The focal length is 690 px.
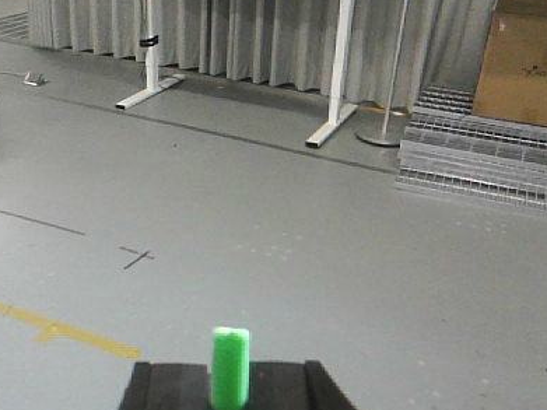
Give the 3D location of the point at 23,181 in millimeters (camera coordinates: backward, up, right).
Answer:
(-2623, 93, -970)

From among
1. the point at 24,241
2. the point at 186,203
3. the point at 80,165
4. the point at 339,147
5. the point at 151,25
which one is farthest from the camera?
the point at 151,25

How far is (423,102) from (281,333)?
5.623 ft

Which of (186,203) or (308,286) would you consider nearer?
(308,286)

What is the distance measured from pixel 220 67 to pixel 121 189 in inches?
61.49

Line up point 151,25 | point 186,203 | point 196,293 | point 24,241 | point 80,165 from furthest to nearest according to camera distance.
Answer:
1. point 151,25
2. point 80,165
3. point 186,203
4. point 24,241
5. point 196,293

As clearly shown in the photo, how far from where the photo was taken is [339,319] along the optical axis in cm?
195.9

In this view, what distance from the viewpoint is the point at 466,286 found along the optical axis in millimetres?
2188

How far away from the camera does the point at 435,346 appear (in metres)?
1.892

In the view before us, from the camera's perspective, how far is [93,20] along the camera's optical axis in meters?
4.200

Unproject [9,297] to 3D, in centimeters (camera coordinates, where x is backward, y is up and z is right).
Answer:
(-192.5, -26.5, -75.6)

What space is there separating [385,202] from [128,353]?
131.1 centimetres

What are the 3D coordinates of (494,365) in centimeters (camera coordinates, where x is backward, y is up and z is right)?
(-183.9, -42.2, 57.4)

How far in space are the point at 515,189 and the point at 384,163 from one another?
0.543 metres

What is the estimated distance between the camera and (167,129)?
3247 millimetres

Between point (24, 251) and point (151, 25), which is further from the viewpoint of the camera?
point (151, 25)

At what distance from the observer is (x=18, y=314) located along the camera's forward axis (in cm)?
185.5

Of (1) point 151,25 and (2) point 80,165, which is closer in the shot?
(2) point 80,165

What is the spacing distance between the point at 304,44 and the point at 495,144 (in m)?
1.241

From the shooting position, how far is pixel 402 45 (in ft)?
11.574

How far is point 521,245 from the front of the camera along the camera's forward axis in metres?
2.456

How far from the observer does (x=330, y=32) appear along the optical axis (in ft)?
12.016

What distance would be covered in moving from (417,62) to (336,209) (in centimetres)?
127.6
